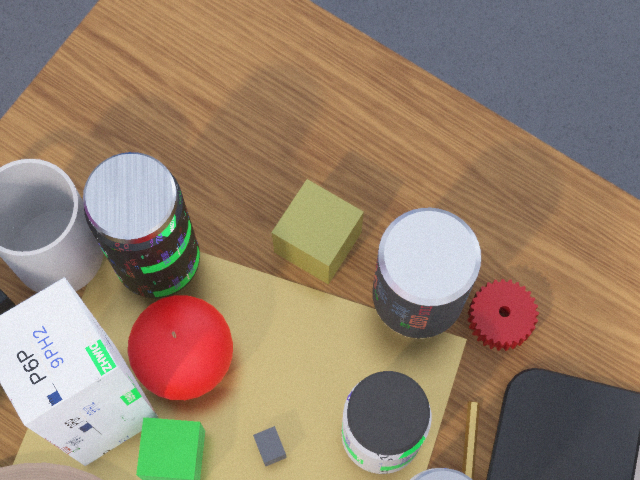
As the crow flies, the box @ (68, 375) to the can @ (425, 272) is 264 mm.
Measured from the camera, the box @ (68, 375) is 738 mm away.
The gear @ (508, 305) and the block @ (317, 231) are 161 mm apart.
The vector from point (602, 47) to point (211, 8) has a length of 975 mm.
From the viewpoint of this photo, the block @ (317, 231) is 924 mm away.
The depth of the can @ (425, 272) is 851 mm.
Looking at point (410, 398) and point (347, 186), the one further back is point (347, 186).
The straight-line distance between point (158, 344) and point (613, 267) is 373 mm.
